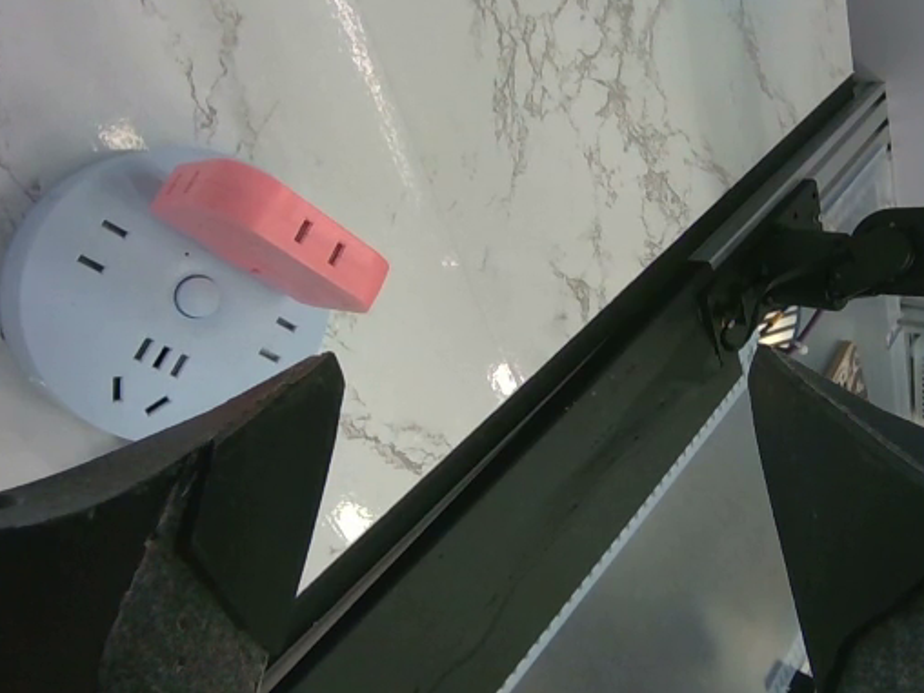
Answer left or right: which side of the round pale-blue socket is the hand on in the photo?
right
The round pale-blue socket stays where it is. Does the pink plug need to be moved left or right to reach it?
left
